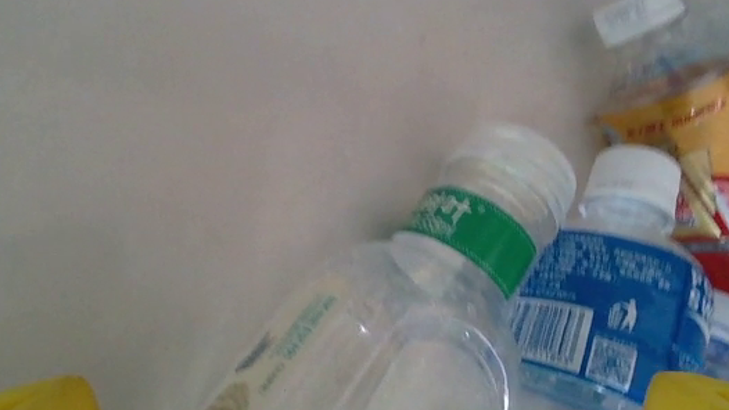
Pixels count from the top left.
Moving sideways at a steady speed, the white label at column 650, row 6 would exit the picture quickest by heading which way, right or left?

Right.

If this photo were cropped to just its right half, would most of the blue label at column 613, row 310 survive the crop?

Yes.

